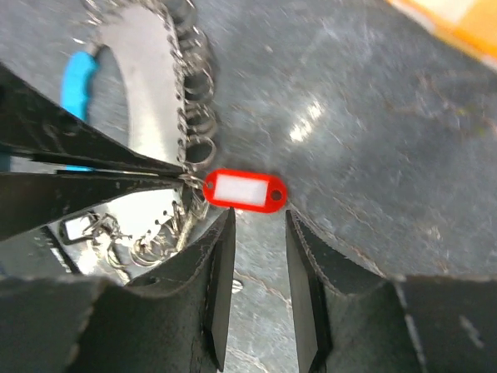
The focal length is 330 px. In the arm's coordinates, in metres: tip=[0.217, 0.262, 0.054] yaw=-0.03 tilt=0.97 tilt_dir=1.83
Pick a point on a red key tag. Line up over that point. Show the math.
Red key tag: at (237, 189)
Spot straight below the gripper: (288, 213)
Offset right in the picture ~ -0.025 m
Offset up in the picture ~ 0.014 m
Picture right, in the arm's axes = (cos(yaw), sin(yaw)) = (cos(-0.03), sin(-0.03)) = (1.000, -0.030)
Picture up, in the arm's axes = (-sin(yaw), cos(yaw)) = (0.030, 1.000)
Move = offset right * picture right + offset up * picture up = -0.025 * (1.000, -0.030) + 0.014 * (0.030, 1.000) = (-0.025, 0.015) m
Target = tip + move = (0.217, 0.262) + (-0.025, 0.015) = (0.192, 0.277) m
Distance to move = sqrt((-0.025)**2 + 0.015**2) = 0.029 m
Already lined up (within 0.02 m)? 0.029 >= 0.02, so no
